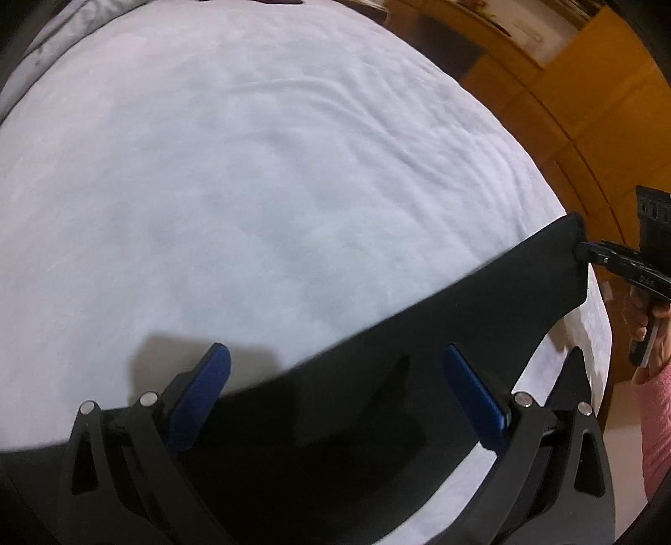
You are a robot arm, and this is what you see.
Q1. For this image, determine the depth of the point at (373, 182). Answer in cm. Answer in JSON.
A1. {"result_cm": 25}

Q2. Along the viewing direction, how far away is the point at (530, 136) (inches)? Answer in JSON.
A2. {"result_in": 38}

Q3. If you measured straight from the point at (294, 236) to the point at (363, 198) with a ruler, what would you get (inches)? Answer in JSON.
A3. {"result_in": 3}

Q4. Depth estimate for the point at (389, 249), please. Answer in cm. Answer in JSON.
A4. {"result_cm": 23}

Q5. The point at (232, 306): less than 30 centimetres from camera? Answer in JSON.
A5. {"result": true}

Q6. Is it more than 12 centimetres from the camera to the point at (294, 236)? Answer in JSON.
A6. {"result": true}

